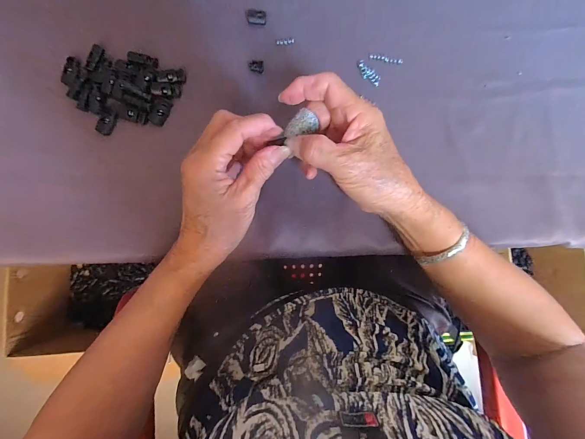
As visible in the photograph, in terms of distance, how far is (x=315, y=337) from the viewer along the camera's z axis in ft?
0.868

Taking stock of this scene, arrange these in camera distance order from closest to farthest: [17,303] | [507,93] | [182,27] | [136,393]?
[136,393], [182,27], [507,93], [17,303]

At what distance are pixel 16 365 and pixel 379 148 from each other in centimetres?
149.4

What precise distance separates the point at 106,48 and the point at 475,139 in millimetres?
418

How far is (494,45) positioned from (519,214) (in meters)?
0.208

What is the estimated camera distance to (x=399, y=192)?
0.217 meters

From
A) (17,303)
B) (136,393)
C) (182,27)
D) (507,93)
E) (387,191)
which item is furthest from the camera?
(17,303)

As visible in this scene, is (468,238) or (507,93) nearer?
(468,238)

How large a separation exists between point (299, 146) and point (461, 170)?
212 millimetres

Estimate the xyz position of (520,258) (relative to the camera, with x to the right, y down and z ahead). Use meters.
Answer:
(0.670, 0.115, 0.807)

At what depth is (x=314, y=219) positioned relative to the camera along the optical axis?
11.49 inches

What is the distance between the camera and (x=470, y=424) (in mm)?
195

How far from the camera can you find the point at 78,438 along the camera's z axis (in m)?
0.204

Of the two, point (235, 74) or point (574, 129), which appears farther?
point (574, 129)

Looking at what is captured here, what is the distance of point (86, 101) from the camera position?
0.904 feet

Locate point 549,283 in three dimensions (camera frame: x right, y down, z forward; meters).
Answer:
(0.709, 0.176, 0.759)

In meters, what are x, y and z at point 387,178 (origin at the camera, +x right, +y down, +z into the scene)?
(0.074, -0.032, 0.212)

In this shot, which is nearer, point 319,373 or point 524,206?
point 319,373

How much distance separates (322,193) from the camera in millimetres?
290

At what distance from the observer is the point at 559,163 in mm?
331

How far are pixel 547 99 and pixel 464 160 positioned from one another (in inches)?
5.62

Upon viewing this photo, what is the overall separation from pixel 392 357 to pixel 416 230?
0.121 metres

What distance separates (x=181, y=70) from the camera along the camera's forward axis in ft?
0.955
